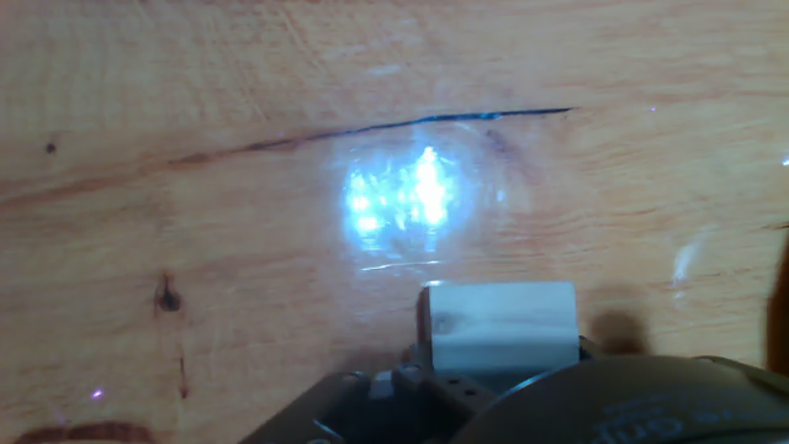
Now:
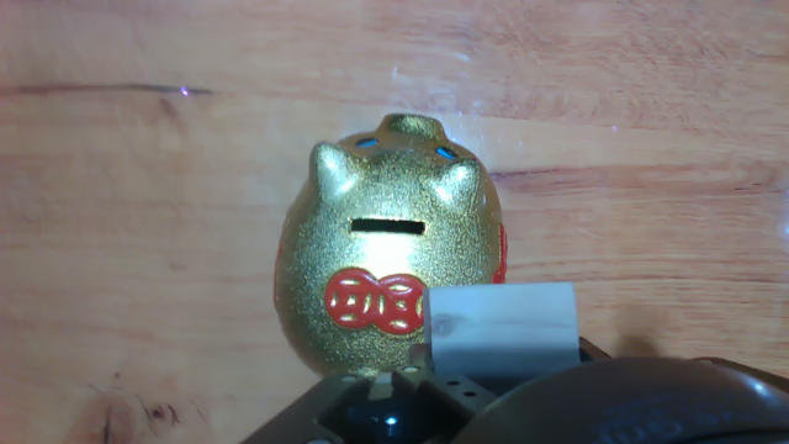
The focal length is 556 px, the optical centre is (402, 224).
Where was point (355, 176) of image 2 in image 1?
out of view
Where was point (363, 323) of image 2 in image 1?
out of view
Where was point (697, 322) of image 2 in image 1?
out of view
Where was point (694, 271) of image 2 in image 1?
out of view
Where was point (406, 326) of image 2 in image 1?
out of view
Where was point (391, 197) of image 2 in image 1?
out of view
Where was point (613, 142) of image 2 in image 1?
out of view
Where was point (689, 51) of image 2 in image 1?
out of view
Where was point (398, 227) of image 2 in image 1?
out of view
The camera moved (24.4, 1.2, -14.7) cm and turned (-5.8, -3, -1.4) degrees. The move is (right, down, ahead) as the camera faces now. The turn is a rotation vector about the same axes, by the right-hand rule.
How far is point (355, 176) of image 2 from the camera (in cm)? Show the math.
In image 1: out of view, so can't triangulate
Depth by eye: about 27.4 cm
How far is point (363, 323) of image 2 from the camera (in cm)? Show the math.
In image 1: out of view, so can't triangulate
Depth by eye: about 26.4 cm
